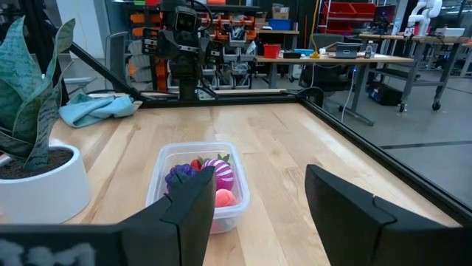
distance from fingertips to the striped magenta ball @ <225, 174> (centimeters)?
23.1 cm
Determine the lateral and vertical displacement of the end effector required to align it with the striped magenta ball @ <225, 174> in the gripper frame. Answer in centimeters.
2.6 cm left / 11.5 cm down
